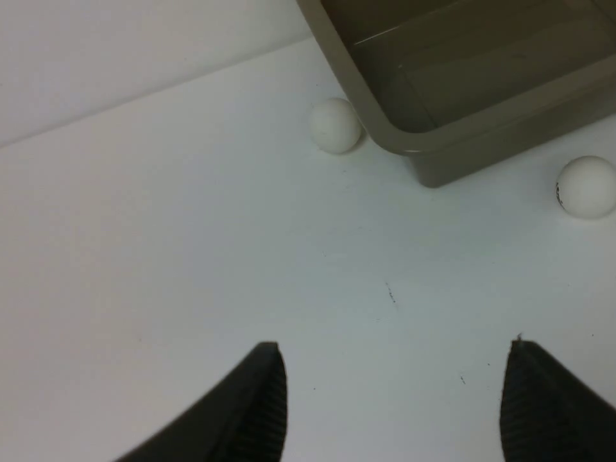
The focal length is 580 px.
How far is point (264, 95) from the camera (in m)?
0.492
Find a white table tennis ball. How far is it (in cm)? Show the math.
Location: (587, 188)
Edges: (566, 165), (612, 210)
Apparent size = sqrt((612 - 566)**2 + (210 - 165)**2) = 64 px
Physical size ~ 4.2 cm
Depth = focal length * physical size / apparent size = 580 * 4.2 / 64 = 38.1 cm
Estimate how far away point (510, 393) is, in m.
0.111
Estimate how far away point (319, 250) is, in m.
0.407
